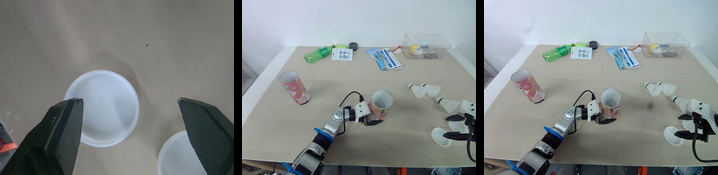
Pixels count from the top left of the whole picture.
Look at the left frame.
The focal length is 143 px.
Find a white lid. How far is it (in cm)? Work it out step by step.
Pixel: (104, 107)
Edge pixels: (90, 71), (118, 142)
Span in the image = √((118 − 90)² + (142 − 71)²) = 76 px
True span ≈ 7.3 cm
Depth = focal length × true span / span in the image = 143 × 7.3 / 76 = 13.7 cm
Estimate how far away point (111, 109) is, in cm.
13.7
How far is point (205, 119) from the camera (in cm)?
7.1
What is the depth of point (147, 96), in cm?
14.5
